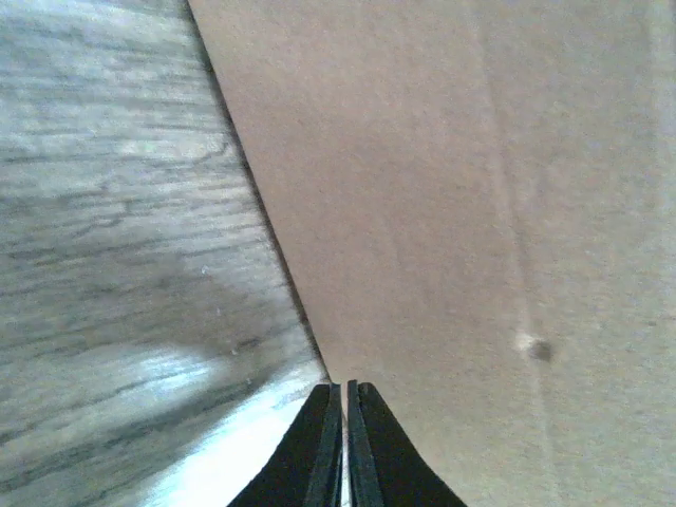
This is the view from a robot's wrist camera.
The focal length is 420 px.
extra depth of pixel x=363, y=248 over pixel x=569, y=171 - 1.1 in
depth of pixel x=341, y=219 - 3.5 in
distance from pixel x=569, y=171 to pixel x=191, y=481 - 3.9 in
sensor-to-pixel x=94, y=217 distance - 3.1 in
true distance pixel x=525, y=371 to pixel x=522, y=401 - 0.3 in
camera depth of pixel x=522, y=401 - 3.3 in
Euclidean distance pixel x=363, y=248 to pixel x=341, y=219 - 0.3 in
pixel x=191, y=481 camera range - 3.7 in
